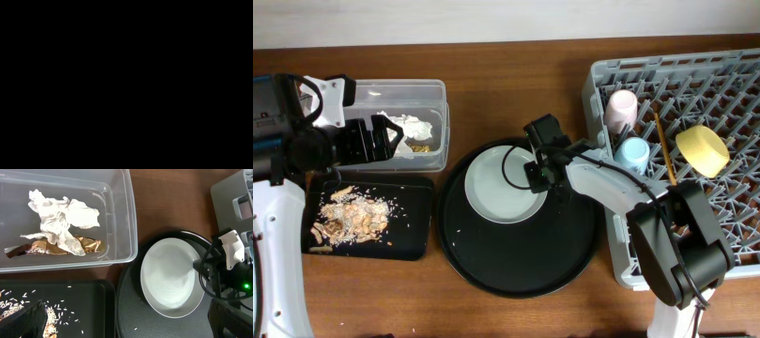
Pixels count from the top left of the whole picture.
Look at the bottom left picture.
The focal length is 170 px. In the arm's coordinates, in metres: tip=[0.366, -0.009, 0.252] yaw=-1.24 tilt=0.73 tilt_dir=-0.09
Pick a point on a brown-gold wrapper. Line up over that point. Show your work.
Brown-gold wrapper: at (85, 246)
Going straight down, the gripper lands at: (83, 290)
Error right in the image ≈ -0.005 m
Error up in the image ≈ 0.084 m
Image right, in the arm's axes = (cos(yaw), sin(yaw)) = (cos(-1.24), sin(-1.24)) = (0.325, -0.946)
Image up, in the arm's axes = (-sin(yaw), cos(yaw)) = (0.946, 0.325)
Move = error right · image right + error up · image up = -0.005 · (0.325, -0.946) + 0.084 · (0.946, 0.325) = (0.078, 0.032) m
Target = tip + move = (0.366, -0.009) + (0.078, 0.032) = (0.444, 0.023) m
Length of the move = √(0.078² + 0.032²) = 0.084 m
Already lined up (within 0.02 m)? 0.084 ≥ 0.02, so no
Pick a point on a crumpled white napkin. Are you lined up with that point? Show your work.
Crumpled white napkin: at (62, 220)
Going straight down, the gripper lands at: (83, 290)
Error right in the image ≈ -0.050 m
Error up in the image ≈ 0.128 m
Image right, in the arm's axes = (cos(yaw), sin(yaw)) = (cos(-1.24), sin(-1.24)) = (0.325, -0.946)
Image up, in the arm's axes = (-sin(yaw), cos(yaw)) = (0.946, 0.325)
Move = error right · image right + error up · image up = -0.050 · (0.325, -0.946) + 0.128 · (0.946, 0.325) = (0.105, 0.089) m
Target = tip + move = (0.366, -0.009) + (0.105, 0.089) = (0.471, 0.080) m
Length of the move = √(0.105² + 0.089²) = 0.138 m
Lined up (within 0.02 m)? 0.138 ≥ 0.02, so no
